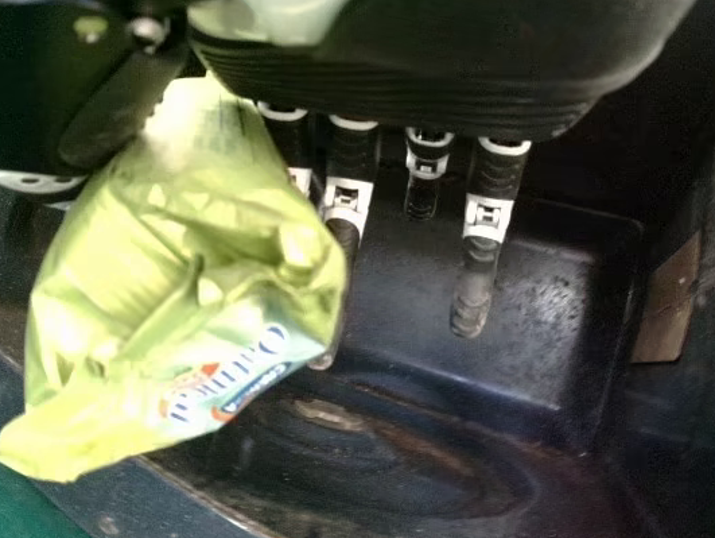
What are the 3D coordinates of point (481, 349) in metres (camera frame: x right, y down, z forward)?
(0.095, 0.064, 0.379)

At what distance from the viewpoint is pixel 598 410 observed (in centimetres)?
32.0

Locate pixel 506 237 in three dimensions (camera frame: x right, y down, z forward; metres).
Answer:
(0.118, -0.024, 0.384)

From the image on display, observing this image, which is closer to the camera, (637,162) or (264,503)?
(264,503)

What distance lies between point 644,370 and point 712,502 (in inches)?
5.84

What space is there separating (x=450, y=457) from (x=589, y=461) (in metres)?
0.10

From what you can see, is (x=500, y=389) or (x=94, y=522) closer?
(x=94, y=522)

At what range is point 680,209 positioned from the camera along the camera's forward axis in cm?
21.5

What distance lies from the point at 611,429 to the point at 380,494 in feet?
0.57

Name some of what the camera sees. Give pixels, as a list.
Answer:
- crinkled packet (185, 287)

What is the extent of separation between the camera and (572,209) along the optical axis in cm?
35.1

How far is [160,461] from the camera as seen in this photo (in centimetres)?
13.1

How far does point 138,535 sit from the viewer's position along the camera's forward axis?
124 mm

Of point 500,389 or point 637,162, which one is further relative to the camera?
point 500,389

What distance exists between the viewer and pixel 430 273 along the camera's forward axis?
40.6cm

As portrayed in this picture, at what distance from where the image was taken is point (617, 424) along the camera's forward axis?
25.7 centimetres

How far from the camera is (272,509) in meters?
0.13

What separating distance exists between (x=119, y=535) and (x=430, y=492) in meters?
0.11
